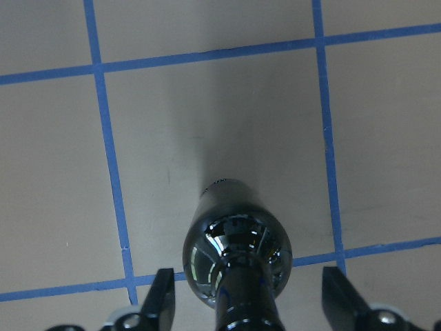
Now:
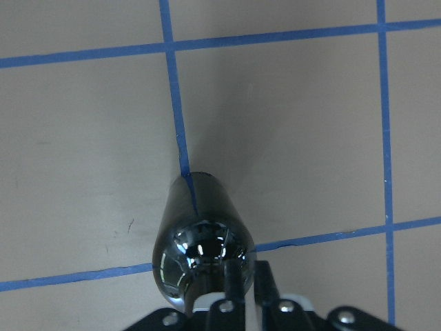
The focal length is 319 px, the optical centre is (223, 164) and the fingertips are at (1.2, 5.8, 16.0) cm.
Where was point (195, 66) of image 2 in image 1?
[344, 60]
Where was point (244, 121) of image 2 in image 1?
[391, 114]
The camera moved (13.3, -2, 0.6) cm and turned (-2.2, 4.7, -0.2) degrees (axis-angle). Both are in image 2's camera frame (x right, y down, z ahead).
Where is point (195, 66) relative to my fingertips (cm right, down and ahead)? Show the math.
Same point in image 1: (344, 60)
Lens distortion: small
Corrected for the turn = (344, 60) rotated by (2.2, -4.7, 0.2) degrees = (317, 50)
Parallax in x = 317 - 195 = 122 px
Pixels from centre = 317 - 223 = 94 px
Depth = (focal length · move right - pixels from centre · move ahead) / parallax = (319 · 13.3 - 94 · 0.6) / 122 = (4242.7 - 56.4) / 122 = 4186.3 / 122 = 34.3 cm
Right of the camera = (x - centre x) · depth / focal length = (195 - 223) · 34.3 / 319 = -3.0 cm
Down from the camera = (y - centre y) · depth / focal length = (66 - 164) · 34.3 / 319 = -10.5 cm
Offset = (right, down, depth) - fingertips = (-3.0, -10.5, 34.3) - (1.2, 5.8, 16.0) = (-4.2, -16.3, 18.3) cm
If I closed now, would that point be between the fingertips? no
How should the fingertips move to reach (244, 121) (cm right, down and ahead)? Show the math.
Same point in image 1: (391, 114)
Lens distortion: small
Corrected for the turn = (391, 114) rotated by (2.2, -4.7, 0.2) degrees = (360, 104)
Parallax in x = 360 - 244 = 116 px
Pixels from centre = 360 - 223 = 137 px
Depth = (focal length · move right - pixels from centre · move ahead) / parallax = (319 · 13.3 - 137 · 0.6) / 116 = (4242.7 - 82.2) / 116 = 4160.5 / 116 = 35.9 cm
Right of the camera = (x - centre x) · depth / focal length = (244 - 223) · 35.9 / 319 = 2.4 cm
Down from the camera = (y - centre y) · depth / focal length = (121 - 164) · 35.9 / 319 = -4.8 cm
Offset = (right, down, depth) - fingertips = (2.4, -4.8, 35.9) - (1.2, 5.8, 16.0) = (1.2, -10.6, 19.9) cm
If I closed now, would that point be between the fingertips? no
